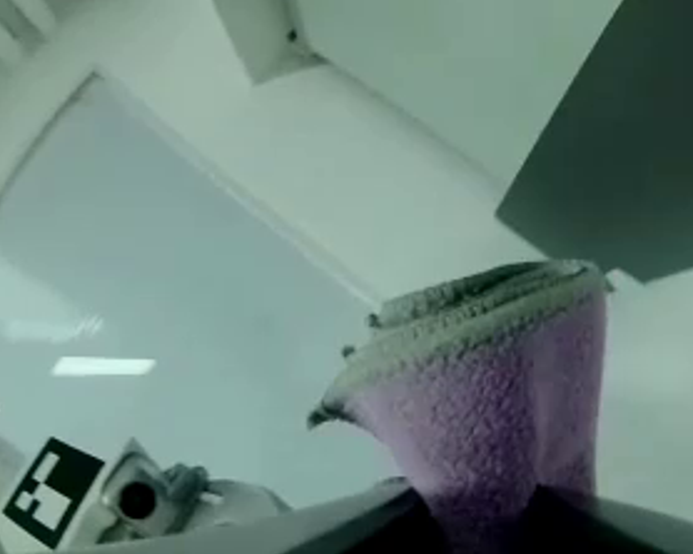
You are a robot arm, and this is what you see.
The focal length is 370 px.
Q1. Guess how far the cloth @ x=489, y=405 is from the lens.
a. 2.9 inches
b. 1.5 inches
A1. a. 2.9 inches

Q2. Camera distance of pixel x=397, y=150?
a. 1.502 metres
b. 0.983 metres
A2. b. 0.983 metres

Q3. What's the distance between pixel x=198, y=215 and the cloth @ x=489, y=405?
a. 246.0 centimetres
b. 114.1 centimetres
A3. b. 114.1 centimetres

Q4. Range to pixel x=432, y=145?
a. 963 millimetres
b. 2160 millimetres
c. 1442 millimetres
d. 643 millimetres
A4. a. 963 millimetres

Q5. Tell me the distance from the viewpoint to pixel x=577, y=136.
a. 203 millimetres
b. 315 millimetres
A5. b. 315 millimetres

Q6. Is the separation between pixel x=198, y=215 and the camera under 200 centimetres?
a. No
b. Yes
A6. b. Yes

